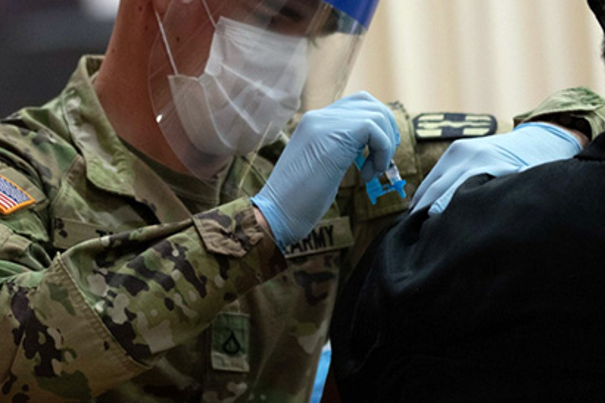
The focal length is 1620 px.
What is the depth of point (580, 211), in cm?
116.1
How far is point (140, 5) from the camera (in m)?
1.54
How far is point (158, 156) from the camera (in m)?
1.55
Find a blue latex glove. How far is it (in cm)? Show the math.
Pixel: (492, 161)
Endpoints: (415, 191), (568, 133)
Span in the image = sqrt((568 - 415)**2 + (191 - 133)**2) = 164 px
True span ~ 14.2 cm
Depth = focal length * true span / span in the image = 1620 * 14.2 / 164 = 140.3 cm
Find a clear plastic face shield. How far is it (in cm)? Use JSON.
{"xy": [250, 38], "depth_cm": 146.4}
